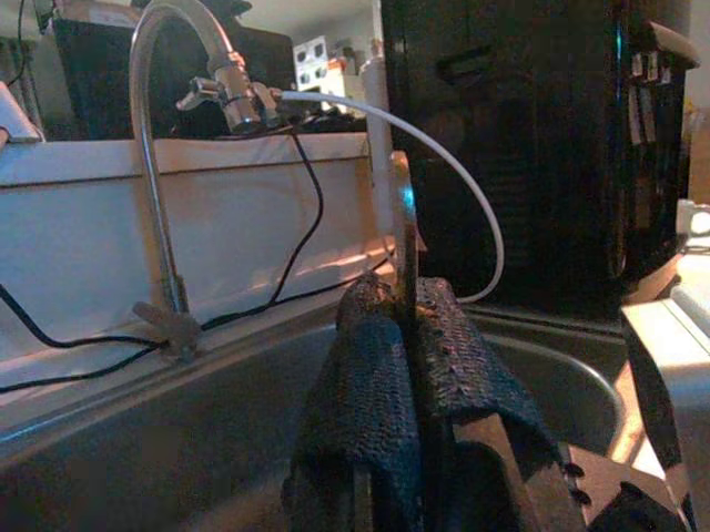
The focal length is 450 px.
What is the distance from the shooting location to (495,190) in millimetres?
511

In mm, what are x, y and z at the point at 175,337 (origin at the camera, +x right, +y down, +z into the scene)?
(-187, 72, 461)

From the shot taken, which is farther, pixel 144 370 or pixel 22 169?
pixel 144 370

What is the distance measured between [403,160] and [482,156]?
45.1 cm

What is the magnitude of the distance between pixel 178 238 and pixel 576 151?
438mm

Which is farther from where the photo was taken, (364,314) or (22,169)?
(22,169)

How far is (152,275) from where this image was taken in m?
0.493

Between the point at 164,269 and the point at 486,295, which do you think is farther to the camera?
the point at 486,295

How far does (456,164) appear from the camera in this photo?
0.422m

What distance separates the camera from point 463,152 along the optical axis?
0.525 metres

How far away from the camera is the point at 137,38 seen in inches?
14.93

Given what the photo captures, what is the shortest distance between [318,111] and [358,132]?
7.6cm

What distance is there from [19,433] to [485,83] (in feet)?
1.813

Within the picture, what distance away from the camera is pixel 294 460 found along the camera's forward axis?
2.36 inches

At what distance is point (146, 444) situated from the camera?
0.423 metres

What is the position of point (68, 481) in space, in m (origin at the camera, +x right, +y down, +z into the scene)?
(-0.243, 0.180, 0.375)

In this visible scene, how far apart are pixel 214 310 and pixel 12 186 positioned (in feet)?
0.811

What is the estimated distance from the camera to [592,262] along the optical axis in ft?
1.530

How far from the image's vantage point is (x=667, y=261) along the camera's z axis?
52.2 centimetres

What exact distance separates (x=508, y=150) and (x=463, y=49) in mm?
122

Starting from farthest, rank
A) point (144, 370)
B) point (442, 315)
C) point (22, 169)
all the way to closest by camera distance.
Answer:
point (144, 370)
point (22, 169)
point (442, 315)

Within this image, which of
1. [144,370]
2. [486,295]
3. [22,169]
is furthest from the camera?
[486,295]

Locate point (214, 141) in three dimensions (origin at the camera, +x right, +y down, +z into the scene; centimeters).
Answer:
(-16.3, -14.3, 51.0)
